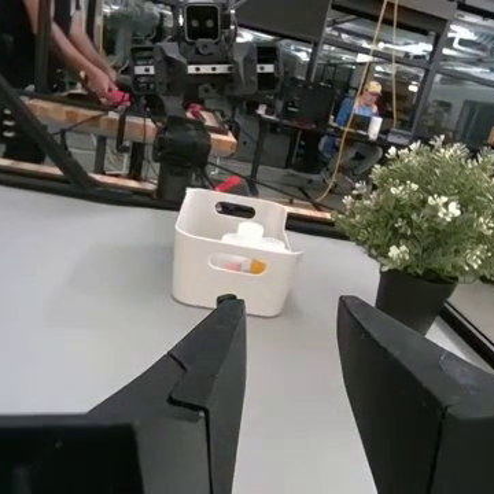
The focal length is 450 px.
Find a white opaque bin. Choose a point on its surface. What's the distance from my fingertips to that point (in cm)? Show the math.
Where the fingertips would meet: pixel (302, 318), depth ≈ 10.9 cm
White opaque bin: pixel (205, 281), depth ≈ 48.0 cm
Forward = object depth − fingertip depth = 48.0 − 10.9 = 37.1 cm
Right of the fingertips ≈ -6.8 cm
Down from the fingertips ≈ 2.4 cm
Straight-line distance = √(forward² + right² + down²) = √(37.1² + (-6.8)² + 2.4²) = 37.8 cm
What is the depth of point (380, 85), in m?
4.653
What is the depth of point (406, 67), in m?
4.621
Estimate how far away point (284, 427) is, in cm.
33.2
